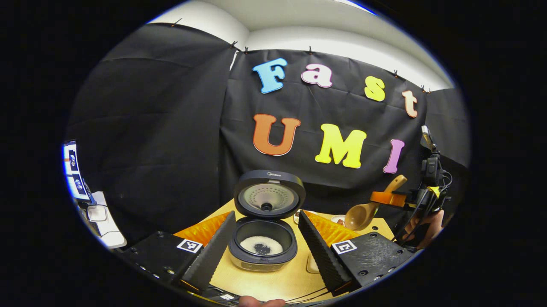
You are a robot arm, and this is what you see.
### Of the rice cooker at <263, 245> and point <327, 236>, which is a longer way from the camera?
That's the rice cooker at <263, 245>.

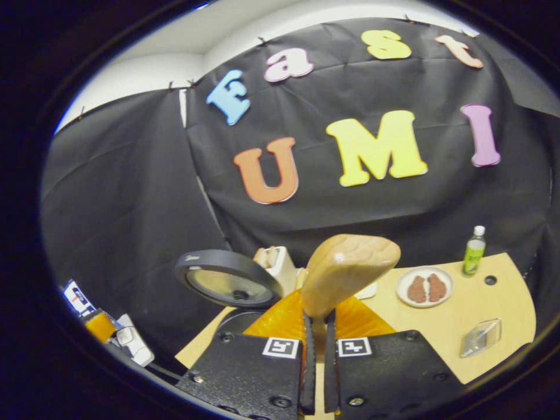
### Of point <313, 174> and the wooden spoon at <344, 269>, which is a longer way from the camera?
That's point <313, 174>.

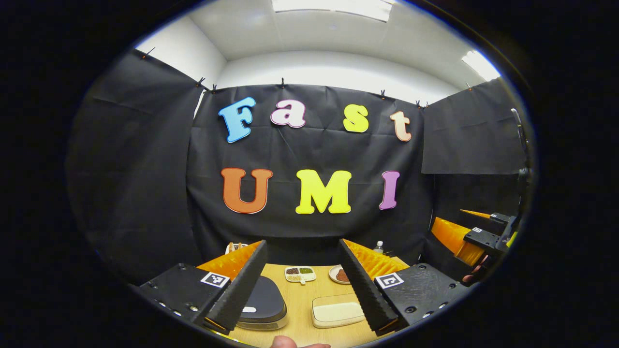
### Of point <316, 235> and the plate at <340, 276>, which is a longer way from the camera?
That's point <316, 235>.

